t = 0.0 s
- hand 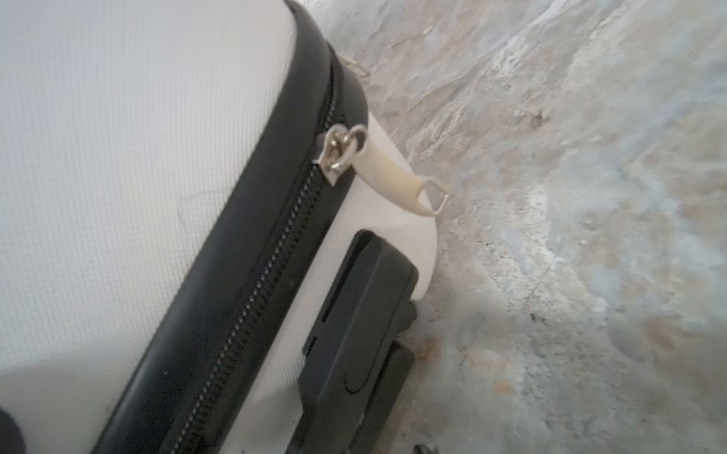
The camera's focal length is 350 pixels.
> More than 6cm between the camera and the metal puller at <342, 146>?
Yes
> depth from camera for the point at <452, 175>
20.5cm, roughly.
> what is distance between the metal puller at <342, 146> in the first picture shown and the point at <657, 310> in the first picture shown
It's about 11.6cm.
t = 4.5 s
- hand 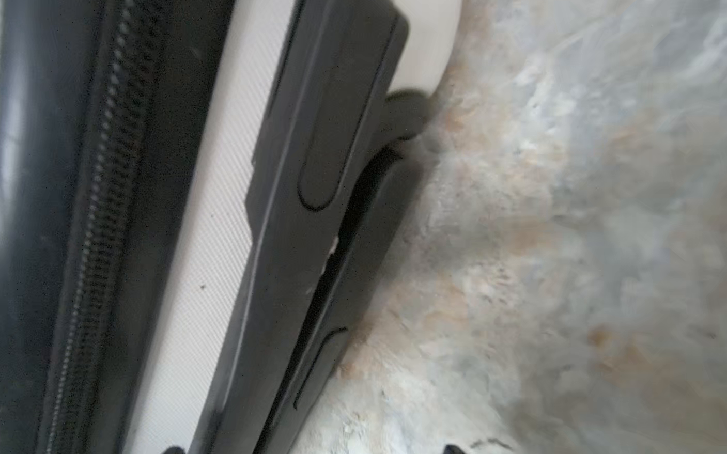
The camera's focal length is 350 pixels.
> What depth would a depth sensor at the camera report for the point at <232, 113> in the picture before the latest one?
The camera is 8.4cm from the point at <232, 113> in the picture before the latest one.
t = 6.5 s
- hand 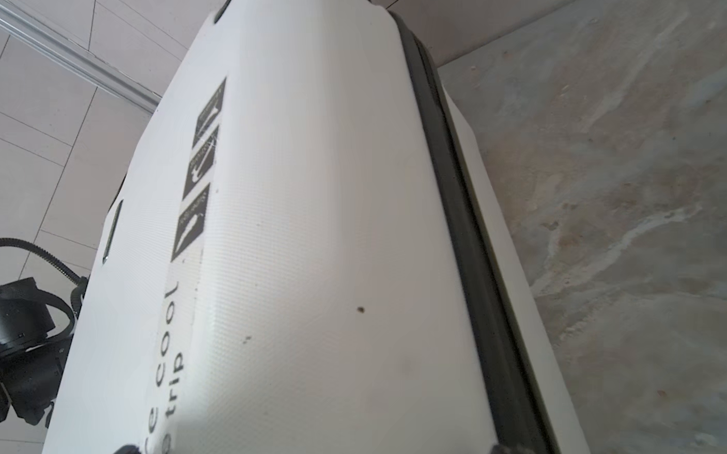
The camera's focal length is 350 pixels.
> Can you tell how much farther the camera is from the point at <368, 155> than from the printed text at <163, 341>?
That's about 2.2cm.
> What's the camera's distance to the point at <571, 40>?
It's about 31.7cm away.
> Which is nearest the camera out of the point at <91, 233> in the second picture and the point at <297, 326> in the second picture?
Looks like the point at <91, 233> in the second picture.
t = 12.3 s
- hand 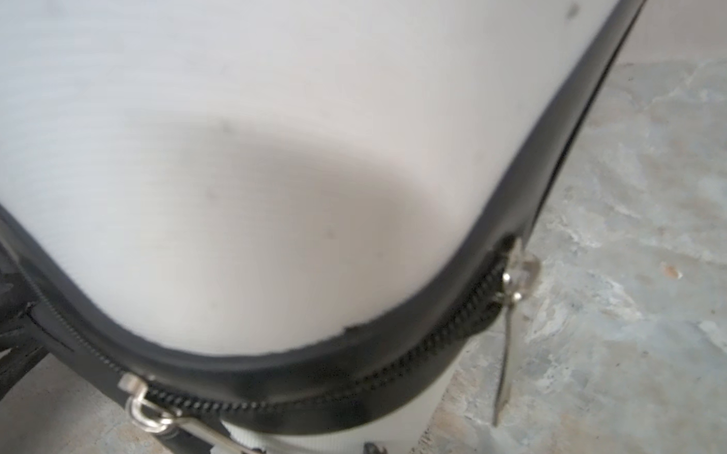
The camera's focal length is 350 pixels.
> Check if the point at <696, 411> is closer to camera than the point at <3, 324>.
No
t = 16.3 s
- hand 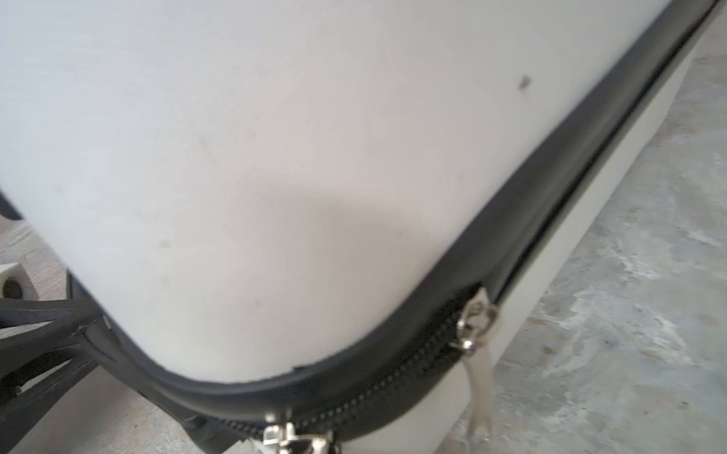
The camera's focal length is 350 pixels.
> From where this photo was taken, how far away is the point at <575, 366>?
Somewhere near 18.6cm.
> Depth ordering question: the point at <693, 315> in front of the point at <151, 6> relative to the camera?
No
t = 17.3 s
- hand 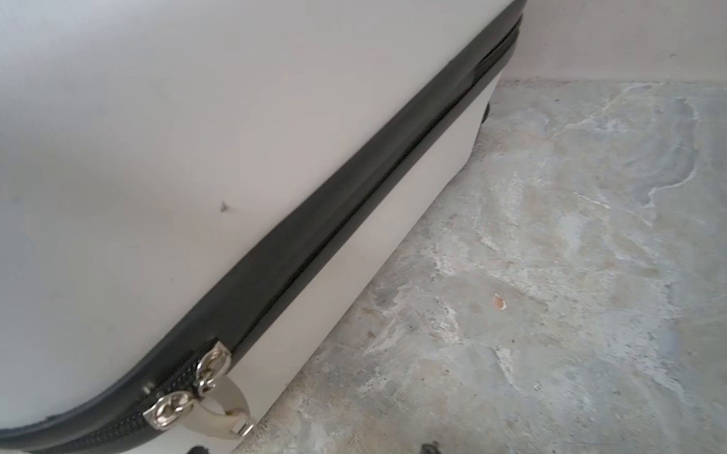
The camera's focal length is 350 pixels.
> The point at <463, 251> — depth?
Roughly 28.0cm from the viewpoint.
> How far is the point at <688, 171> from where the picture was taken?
Close to 33.5cm.
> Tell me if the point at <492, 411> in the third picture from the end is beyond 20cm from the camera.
No
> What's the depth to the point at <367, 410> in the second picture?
Somewhere near 13.8cm.
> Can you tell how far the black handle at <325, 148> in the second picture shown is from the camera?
Maybe 7.7cm.
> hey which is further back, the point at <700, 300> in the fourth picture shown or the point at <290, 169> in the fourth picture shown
The point at <700, 300> in the fourth picture shown, I'd say.
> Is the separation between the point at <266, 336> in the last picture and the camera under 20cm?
Yes
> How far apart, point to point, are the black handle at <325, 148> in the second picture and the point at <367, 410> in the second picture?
It's about 10.5cm.
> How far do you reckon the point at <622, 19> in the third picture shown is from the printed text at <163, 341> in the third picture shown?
Roughly 35.1cm.
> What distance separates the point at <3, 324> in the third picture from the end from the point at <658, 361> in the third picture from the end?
Roughly 29.1cm.
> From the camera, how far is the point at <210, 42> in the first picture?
Somewhere near 8.2cm.
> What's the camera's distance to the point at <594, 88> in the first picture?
18.2cm, roughly.
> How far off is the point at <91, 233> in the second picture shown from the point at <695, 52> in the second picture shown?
Around 13.7cm.
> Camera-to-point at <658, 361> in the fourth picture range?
18.4cm from the camera.
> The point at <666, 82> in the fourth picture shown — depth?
Approximately 40.2cm.
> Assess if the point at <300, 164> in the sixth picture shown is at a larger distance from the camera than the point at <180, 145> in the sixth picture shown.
Yes
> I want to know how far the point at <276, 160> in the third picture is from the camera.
10.8cm, roughly.
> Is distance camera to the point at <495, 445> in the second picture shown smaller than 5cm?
No
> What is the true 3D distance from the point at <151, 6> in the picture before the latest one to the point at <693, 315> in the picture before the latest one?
Looks like 25.4cm.
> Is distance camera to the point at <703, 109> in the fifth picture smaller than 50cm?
Yes
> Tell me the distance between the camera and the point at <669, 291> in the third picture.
21.2cm from the camera.
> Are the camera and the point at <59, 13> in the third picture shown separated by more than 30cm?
Yes
